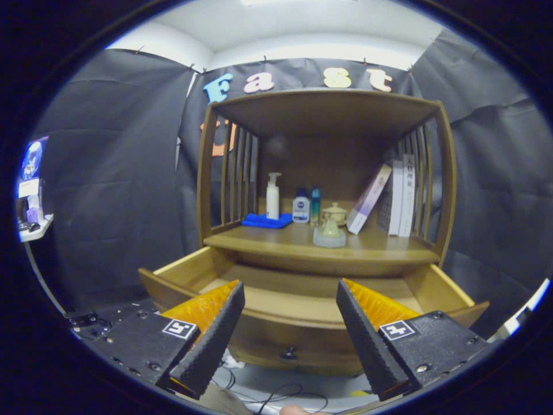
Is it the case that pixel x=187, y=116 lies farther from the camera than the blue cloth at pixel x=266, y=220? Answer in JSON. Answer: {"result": true}
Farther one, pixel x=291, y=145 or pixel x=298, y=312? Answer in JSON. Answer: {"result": "pixel x=291, y=145"}
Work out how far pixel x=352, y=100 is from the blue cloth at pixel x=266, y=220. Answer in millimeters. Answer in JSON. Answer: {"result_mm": 440}
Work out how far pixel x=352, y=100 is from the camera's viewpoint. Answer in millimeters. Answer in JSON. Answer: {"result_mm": 309}
